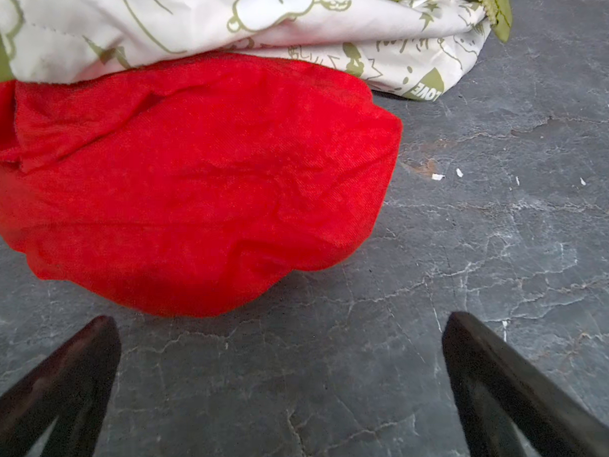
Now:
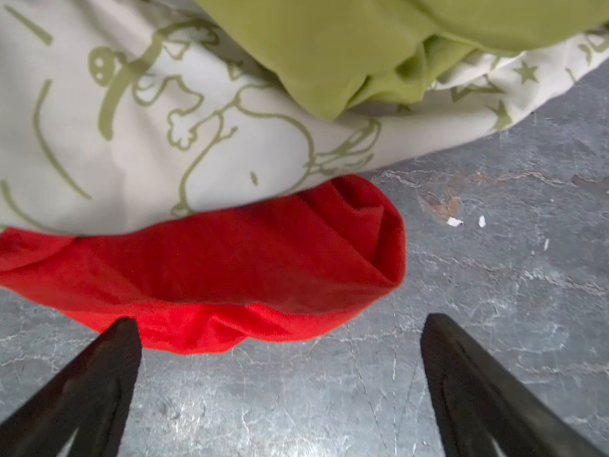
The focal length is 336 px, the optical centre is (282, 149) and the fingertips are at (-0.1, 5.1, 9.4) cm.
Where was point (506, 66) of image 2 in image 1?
[419, 5]
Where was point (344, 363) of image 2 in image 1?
[385, 325]
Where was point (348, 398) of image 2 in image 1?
[402, 365]
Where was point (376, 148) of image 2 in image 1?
out of view
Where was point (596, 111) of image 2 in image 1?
[504, 90]
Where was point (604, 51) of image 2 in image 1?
[476, 11]
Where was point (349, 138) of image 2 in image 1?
out of view
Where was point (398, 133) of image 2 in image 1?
out of view
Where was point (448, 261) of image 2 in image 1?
[446, 207]
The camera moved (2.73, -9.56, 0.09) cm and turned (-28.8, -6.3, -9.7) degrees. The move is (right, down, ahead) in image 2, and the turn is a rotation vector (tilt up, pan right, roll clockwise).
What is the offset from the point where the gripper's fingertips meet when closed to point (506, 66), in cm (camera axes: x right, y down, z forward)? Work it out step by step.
In image 1: (419, 5)
Lens distortion: small
Without the rotation = (419, 5) rotated by (28.8, 6.3, 9.7) degrees = (601, -254)
Disparity in y = -254 - 66 = -320 px
Pixels from centre = -254 - 149 = -403 px
Depth = (focal length * move down - pixels from centre * move ahead) / disparity = (336 * (-9.56) - (-403) * 0.09) / (-320) = (-3212.16 - (-36.27)) / (-320) = -3175.89 / (-320) = 9.9 cm
Right of the camera = (x - centre x) * depth / focal length = (506 - 282) * 9.9 / 336 = 6.6 cm
Down from the camera = (y - centre y) * depth / focal length = (66 - 149) * 9.9 / 336 = -2.4 cm
From the fingertips = (right, down, depth) - fingertips = (6.6, -2.4, 9.9) - (-0.1, 5.1, 9.4) = (6.7, -7.5, 0.5) cm
Between the fingers? no
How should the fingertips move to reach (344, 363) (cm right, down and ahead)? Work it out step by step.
In image 1: (385, 325)
Lens distortion: small
Without the rotation = (385, 325) rotated by (28.8, 6.3, 9.7) degrees = (396, 161)
Disparity in y = 161 - 363 = -202 px
Pixels from centre = 161 - 149 = 12 px
Depth = (focal length * move down - pixels from centre * move ahead) / disparity = (336 * (-9.56) - 12 * 0.09) / (-202) = (-3212.16 - 1.08) / (-202) = -3213.24 / (-202) = 15.9 cm
Right of the camera ≈ 2.9 cm
Down from the camera ≈ 9.5 cm
From the fingertips = (right, down, depth) - fingertips = (2.9, 9.5, 15.9) - (-0.1, 5.1, 9.4) = (3.0, 4.4, 6.5) cm
Between the fingers? no
